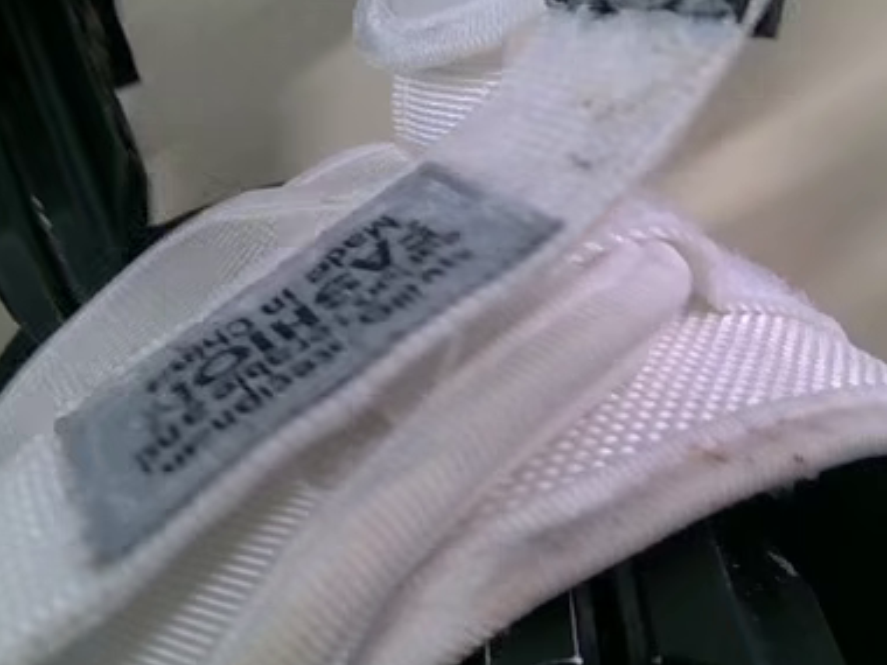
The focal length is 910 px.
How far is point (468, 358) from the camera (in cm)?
6.3
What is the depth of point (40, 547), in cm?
6.3
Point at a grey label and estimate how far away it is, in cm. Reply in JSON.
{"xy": [152, 439], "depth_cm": 6.2}
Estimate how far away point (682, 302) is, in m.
0.072
